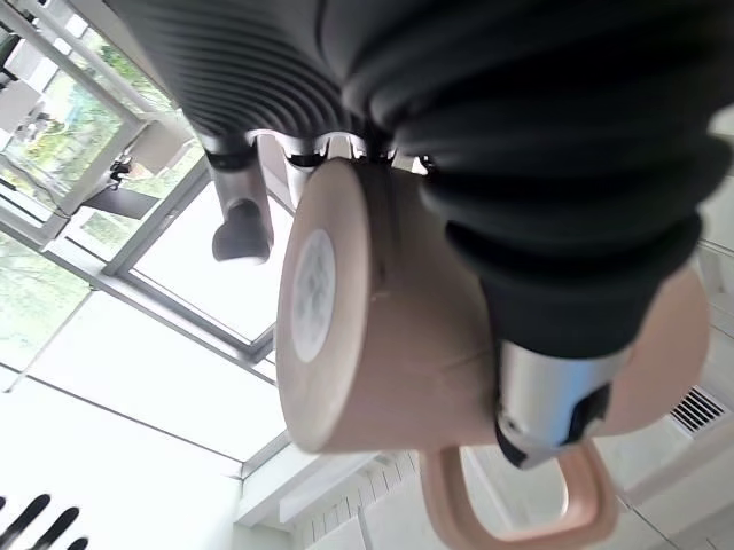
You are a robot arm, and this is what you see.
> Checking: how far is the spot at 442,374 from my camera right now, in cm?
9.2
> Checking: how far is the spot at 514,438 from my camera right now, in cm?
9.6
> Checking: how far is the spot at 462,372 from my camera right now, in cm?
9.4
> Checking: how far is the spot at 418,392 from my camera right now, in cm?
9.2
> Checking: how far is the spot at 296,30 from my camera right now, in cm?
6.0
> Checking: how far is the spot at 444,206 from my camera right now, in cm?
6.8
